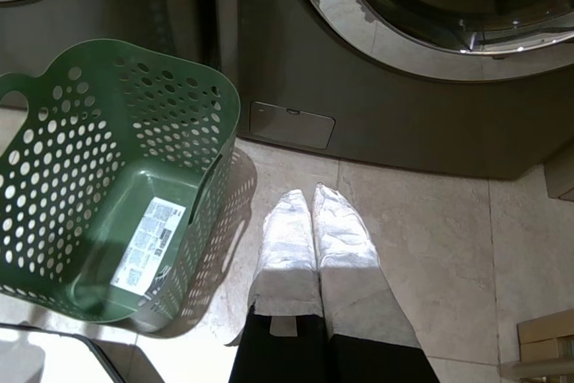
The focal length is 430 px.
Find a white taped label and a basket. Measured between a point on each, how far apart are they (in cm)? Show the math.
White taped label: pixel (136, 271), depth ≈ 81.5 cm
Basket: pixel (80, 216), depth ≈ 77.5 cm
Difference across the image ≈ 13.7 cm
Depth difference = 81.5 − 77.5 = 4.0 cm
Total distance = √(difference across the image² + depth difference²) = √(13.7² + 4.0²) = 14.3 cm
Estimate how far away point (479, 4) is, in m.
0.556
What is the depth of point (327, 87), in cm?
73.4
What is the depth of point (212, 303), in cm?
80.4
